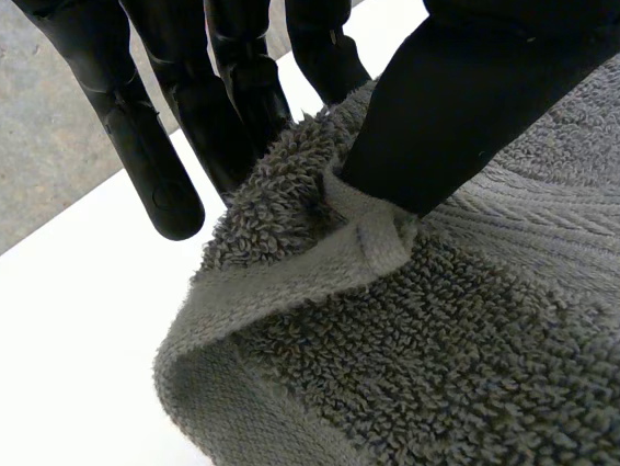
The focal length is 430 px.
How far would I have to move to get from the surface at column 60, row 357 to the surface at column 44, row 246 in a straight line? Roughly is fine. about 20 cm
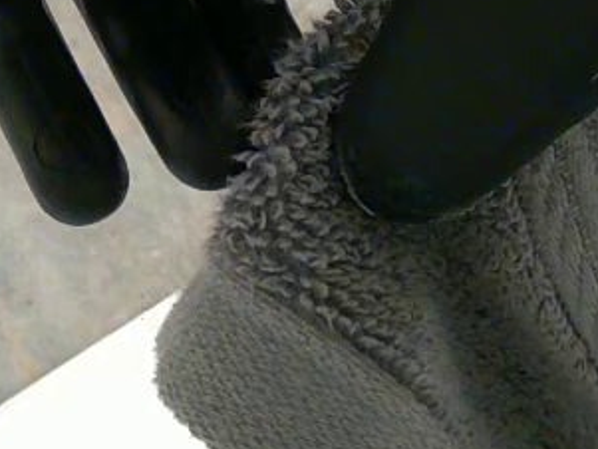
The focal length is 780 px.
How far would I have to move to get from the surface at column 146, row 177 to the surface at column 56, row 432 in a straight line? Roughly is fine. about 20 cm
